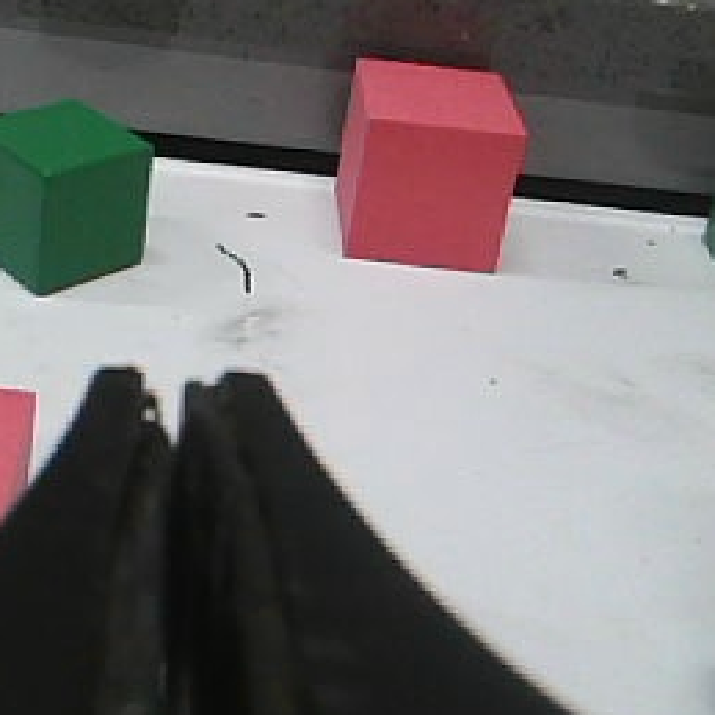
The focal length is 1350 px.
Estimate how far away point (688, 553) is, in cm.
39.2
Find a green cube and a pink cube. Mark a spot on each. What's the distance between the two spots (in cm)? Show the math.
Green cube: at (62, 178), depth ≈ 45.7 cm
Pink cube: at (434, 136), depth ≈ 49.6 cm
Difference in the image plane ≈ 13.4 cm
Depth difference = 49.6 - 45.7 = 3.9 cm
Total distance = √(difference in the image plane² + depth difference²) = √(13.4² + 3.9²) = 14.0 cm
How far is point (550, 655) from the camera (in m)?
0.35
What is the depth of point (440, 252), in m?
0.52
